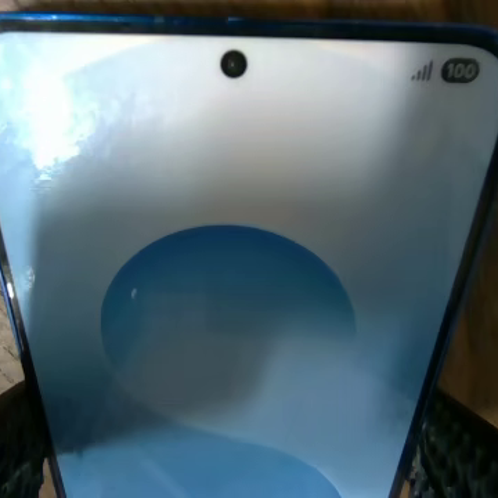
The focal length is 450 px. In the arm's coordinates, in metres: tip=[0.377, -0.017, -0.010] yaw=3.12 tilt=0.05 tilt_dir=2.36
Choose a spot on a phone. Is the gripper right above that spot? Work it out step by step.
Phone: at (238, 168)
Spot straight below the gripper: (227, 408)
Offset right in the image ≈ 0.001 m
Offset up in the image ≈ 0.055 m
Image right, in the arm's axes = (cos(yaw), sin(yaw)) = (cos(3.12), sin(3.12)) = (-1.000, 0.022)
Image up, in the arm's axes = (-sin(yaw), cos(yaw)) = (-0.022, -1.000)
Move = offset right · image right + offset up · image up = 0.001 · (-1.000, 0.022) + 0.055 · (-0.022, -1.000) = (-0.002, -0.055) m
New position = tip + move = (0.377, -0.017) + (-0.002, -0.055) = (0.375, -0.072) m
Length of the move = √((-0.002)² + (-0.055)²) = 0.055 m
Lined up (within 0.02 m)? 0.055 ≥ 0.02, so no
